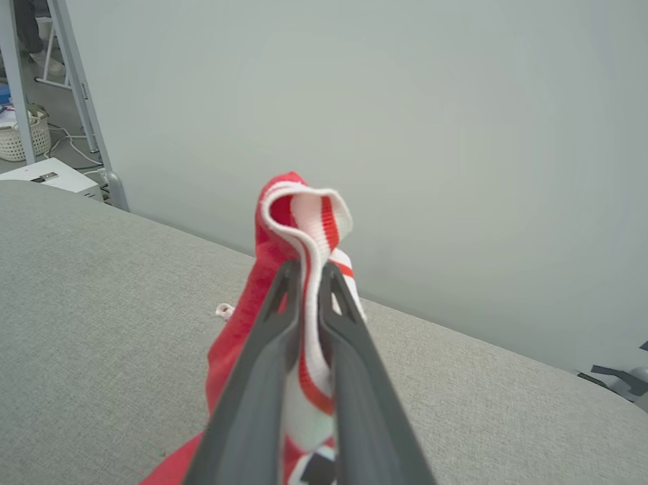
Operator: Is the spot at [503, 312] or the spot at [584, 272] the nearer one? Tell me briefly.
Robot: The spot at [584, 272], by the look of it.
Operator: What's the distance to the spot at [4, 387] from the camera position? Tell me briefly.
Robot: Approximately 27.9 cm.
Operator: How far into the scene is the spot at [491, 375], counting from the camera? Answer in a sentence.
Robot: Its depth is about 39.1 cm.
